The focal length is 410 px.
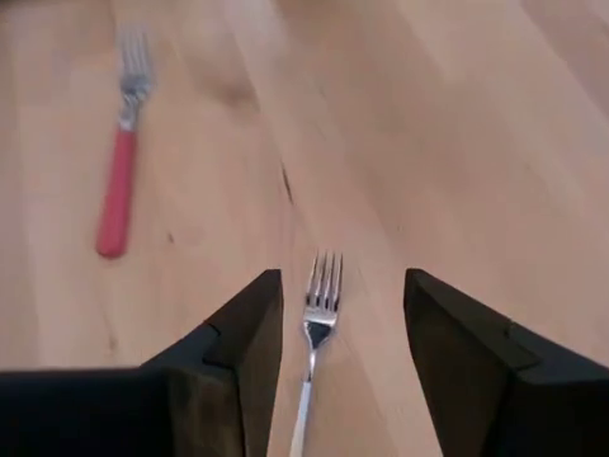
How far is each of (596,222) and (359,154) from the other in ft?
0.547

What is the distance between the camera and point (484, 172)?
294 millimetres

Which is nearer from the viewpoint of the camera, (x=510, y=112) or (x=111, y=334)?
(x=111, y=334)

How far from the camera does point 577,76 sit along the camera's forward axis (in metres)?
0.321

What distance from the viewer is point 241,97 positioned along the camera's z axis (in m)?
0.329

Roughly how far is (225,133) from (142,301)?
13.8 centimetres

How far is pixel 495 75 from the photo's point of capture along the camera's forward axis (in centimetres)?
32.5

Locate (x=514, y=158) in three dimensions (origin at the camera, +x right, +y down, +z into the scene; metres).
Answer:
(0.152, -0.051, 0.297)

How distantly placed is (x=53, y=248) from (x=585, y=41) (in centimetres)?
44.2

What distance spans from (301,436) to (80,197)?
0.227m

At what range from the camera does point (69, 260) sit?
0.282m

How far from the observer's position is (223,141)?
1.029 feet

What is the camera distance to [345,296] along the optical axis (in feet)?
0.868

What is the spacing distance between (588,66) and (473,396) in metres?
0.357

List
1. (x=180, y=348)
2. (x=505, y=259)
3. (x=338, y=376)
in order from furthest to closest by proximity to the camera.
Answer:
(x=505, y=259) → (x=338, y=376) → (x=180, y=348)

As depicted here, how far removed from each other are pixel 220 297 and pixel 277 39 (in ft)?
0.739

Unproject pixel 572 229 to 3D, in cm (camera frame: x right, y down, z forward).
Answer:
(18.0, 0.0, 27.5)

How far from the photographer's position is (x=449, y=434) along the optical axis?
3.18 inches

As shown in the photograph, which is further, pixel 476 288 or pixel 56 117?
pixel 56 117

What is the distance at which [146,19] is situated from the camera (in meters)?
0.367

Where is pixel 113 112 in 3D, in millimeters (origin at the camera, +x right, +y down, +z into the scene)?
(-155, -94, 329)

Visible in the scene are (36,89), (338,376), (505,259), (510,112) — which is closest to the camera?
(338,376)

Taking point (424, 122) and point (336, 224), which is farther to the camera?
point (424, 122)
